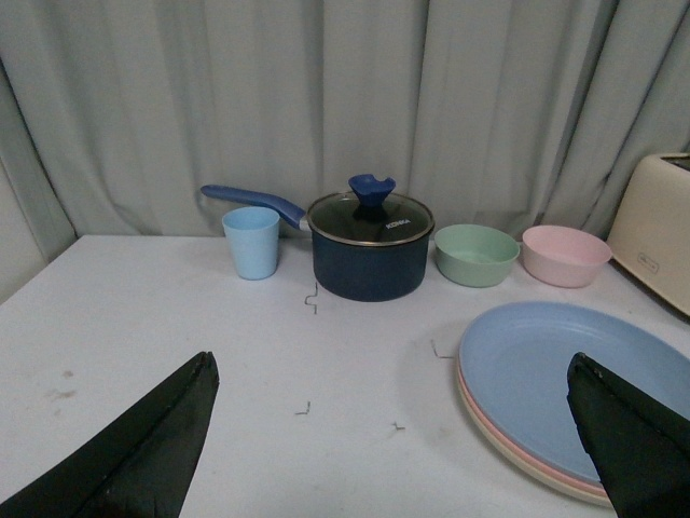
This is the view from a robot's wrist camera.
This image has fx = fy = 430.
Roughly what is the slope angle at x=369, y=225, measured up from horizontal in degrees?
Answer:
roughly 9 degrees
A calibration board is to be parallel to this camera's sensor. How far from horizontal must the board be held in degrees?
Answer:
roughly 61 degrees
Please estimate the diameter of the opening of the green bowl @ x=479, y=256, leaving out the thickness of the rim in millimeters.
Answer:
roughly 106 mm
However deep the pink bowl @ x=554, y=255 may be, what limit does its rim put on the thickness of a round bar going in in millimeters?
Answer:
roughly 108 mm
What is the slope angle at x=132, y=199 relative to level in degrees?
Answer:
roughly 79 degrees
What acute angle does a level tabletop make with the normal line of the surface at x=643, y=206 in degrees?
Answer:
roughly 1 degree
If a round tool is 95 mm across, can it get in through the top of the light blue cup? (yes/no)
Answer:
no
